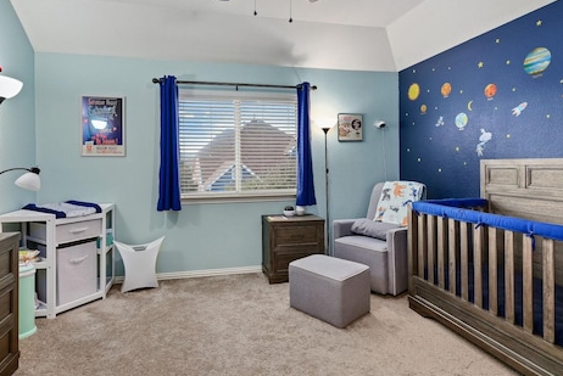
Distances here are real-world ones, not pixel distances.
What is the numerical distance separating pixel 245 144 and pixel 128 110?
1291 mm

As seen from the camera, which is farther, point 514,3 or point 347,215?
point 347,215

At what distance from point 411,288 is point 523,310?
982 millimetres

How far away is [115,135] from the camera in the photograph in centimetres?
332

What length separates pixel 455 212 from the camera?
251cm

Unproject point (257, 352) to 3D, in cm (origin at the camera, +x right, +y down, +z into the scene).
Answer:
(-16, 104, 221)

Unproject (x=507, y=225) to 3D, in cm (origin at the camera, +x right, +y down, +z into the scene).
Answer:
(134, 22, 214)

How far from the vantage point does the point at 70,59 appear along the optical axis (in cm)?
316

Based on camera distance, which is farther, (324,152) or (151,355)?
(324,152)

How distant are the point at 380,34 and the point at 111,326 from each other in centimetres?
387

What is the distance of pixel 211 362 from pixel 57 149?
2.55 meters

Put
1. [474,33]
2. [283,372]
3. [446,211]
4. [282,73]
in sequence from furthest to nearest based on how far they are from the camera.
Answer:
[282,73]
[474,33]
[446,211]
[283,372]

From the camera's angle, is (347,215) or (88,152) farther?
(347,215)

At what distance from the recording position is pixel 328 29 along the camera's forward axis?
140 inches

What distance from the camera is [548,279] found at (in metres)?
1.88

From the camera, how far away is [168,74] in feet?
11.3

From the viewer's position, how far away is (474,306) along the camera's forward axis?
236cm

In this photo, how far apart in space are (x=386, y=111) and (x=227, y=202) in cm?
227

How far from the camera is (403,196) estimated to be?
3.64 metres

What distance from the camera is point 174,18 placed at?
10.1 feet

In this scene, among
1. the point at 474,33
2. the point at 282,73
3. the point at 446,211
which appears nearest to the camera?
the point at 446,211

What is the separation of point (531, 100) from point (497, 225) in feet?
3.88

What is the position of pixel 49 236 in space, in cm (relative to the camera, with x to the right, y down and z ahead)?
(-183, 38, 254)
